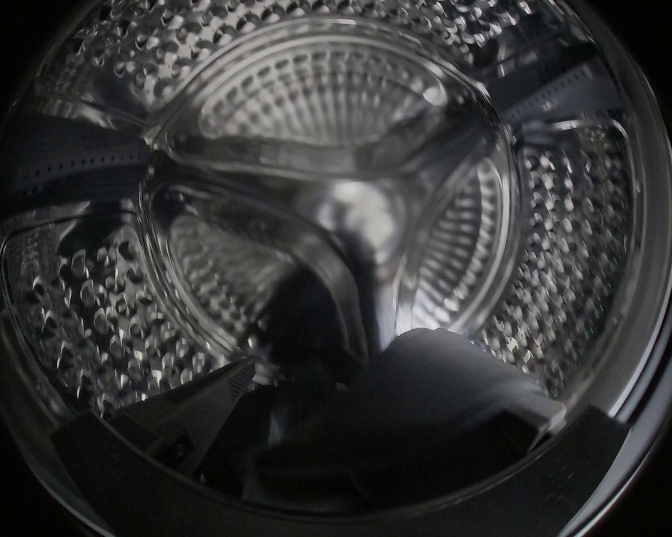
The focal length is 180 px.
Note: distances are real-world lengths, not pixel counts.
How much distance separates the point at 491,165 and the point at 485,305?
205 millimetres

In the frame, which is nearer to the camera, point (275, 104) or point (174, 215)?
point (275, 104)

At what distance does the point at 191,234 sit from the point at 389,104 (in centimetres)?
25.8

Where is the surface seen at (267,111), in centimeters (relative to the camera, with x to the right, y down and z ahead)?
(-6.4, -14.7, 13.2)

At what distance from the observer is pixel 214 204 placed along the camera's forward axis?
0.156 meters

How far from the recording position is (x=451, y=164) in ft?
0.536

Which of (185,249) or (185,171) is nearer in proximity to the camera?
(185,171)

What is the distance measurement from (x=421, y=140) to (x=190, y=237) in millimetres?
274

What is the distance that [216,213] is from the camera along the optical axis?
0.526ft

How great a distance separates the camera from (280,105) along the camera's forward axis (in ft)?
0.428

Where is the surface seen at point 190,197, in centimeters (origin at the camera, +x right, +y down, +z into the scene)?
(-15.5, -7.6, 15.4)

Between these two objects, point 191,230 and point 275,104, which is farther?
point 191,230

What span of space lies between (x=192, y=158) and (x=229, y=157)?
0.148ft

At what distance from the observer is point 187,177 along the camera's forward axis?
14.3cm

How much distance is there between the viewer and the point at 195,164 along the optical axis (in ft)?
0.463

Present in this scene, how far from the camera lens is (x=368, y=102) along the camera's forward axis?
138mm

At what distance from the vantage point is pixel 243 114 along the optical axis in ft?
0.442
